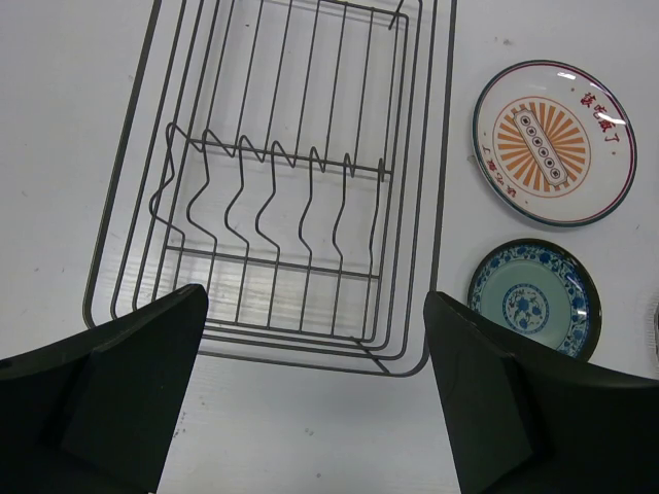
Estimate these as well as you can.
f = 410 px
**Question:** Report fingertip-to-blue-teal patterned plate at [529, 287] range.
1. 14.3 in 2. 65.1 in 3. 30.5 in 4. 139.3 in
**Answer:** 1.

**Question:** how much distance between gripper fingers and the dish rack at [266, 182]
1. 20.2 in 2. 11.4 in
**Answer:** 2.

